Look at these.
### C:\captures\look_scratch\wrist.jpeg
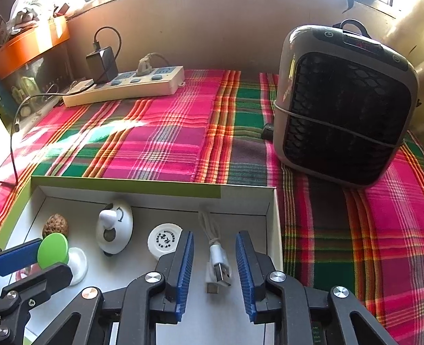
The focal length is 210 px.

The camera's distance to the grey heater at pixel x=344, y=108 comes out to 4.9 inches.
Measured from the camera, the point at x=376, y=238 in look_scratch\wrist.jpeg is 5.4 inches away.
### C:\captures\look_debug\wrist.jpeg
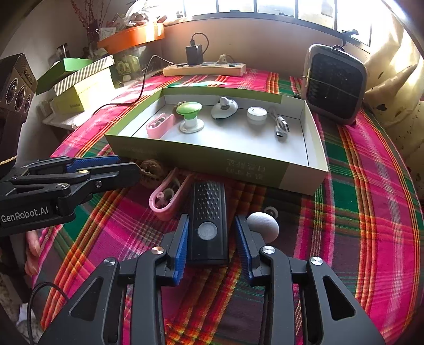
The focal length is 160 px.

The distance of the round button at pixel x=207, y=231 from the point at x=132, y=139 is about 4.8 inches.
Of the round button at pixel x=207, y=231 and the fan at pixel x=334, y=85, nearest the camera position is the round button.
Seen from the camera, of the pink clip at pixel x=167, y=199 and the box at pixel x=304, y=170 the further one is the pink clip.
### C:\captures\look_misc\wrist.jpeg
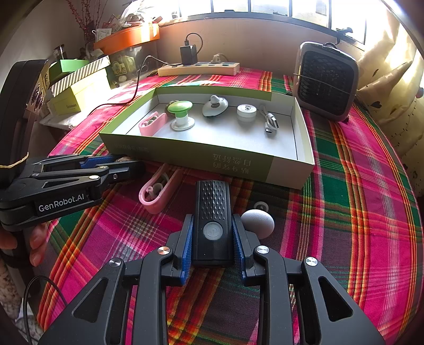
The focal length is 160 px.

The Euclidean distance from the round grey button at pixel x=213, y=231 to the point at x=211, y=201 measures 0.9 inches.
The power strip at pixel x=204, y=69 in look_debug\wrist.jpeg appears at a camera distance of 15.4 inches.
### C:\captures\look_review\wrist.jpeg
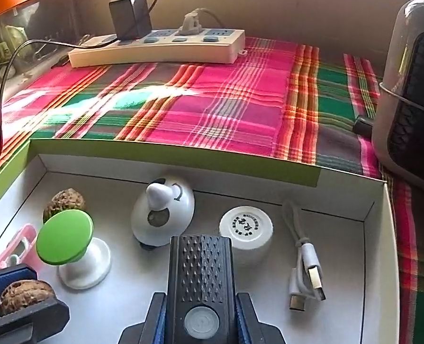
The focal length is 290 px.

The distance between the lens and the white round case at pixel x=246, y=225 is 5.5 inches.
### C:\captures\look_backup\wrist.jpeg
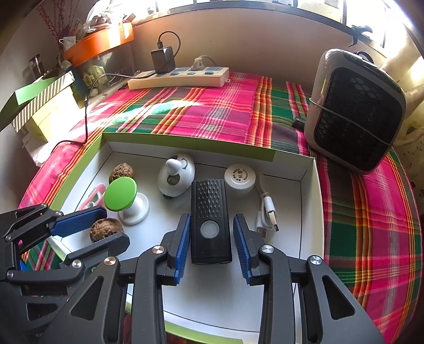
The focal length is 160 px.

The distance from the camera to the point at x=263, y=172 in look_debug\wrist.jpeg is 5.2 inches.
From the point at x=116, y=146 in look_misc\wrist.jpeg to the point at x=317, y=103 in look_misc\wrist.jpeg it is 12.5 inches.
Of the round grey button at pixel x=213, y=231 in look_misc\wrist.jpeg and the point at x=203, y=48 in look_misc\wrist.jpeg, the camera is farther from the point at x=203, y=48 in look_misc\wrist.jpeg.
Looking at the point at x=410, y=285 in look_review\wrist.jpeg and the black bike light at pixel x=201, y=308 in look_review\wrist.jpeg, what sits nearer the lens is the black bike light at pixel x=201, y=308 in look_review\wrist.jpeg.
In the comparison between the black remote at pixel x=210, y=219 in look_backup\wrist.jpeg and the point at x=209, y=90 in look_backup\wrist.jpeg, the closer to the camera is the black remote at pixel x=210, y=219 in look_backup\wrist.jpeg.
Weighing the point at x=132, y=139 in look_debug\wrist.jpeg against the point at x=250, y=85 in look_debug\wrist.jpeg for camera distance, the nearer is the point at x=132, y=139 in look_debug\wrist.jpeg.
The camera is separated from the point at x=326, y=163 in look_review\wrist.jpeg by 7.9 inches.
